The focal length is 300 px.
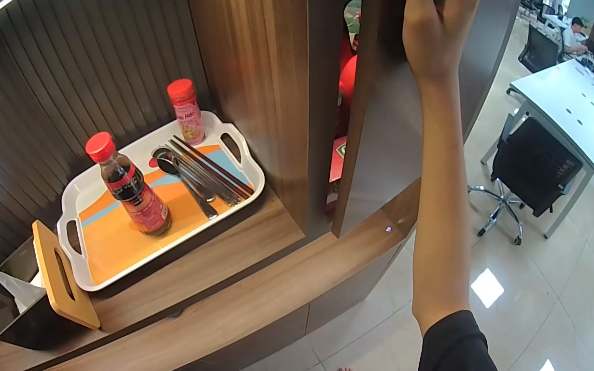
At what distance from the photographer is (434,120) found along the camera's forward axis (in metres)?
0.222

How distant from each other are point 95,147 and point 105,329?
0.278 meters

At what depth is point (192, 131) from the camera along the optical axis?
0.529 meters

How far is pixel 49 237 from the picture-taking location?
35.4 centimetres

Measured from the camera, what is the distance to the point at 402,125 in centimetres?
30.7

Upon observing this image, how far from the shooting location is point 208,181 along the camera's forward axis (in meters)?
0.500

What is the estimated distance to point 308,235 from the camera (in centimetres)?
43.9

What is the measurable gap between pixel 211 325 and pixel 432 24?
828 mm

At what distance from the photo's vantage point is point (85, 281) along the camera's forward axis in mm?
366

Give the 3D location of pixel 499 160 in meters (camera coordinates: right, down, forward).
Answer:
(1.238, -0.168, 1.493)

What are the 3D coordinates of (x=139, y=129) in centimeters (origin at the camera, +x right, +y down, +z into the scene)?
(-32.6, -12.2, 55.0)

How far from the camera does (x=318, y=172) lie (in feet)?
1.123

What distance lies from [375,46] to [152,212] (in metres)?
0.359

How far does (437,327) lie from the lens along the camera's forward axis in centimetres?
26.3

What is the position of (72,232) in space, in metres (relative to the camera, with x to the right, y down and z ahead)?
(-0.403, 0.080, 0.416)
